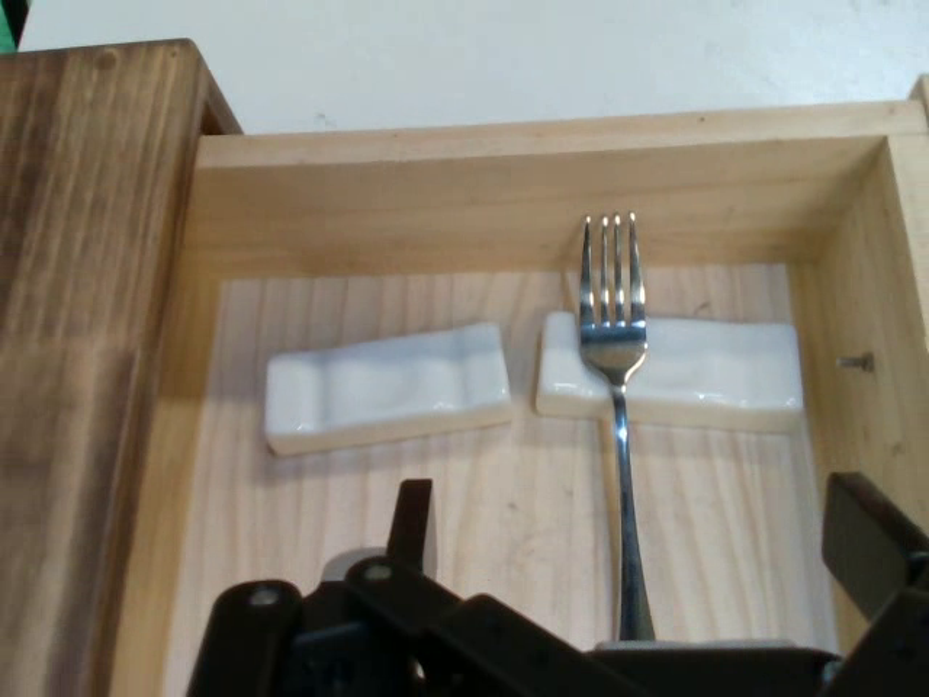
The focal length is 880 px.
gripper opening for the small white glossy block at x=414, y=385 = 4.2 cm.
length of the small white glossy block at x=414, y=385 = 10.3 cm.
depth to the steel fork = 35.9 cm.
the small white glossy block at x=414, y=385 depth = 36.9 cm.
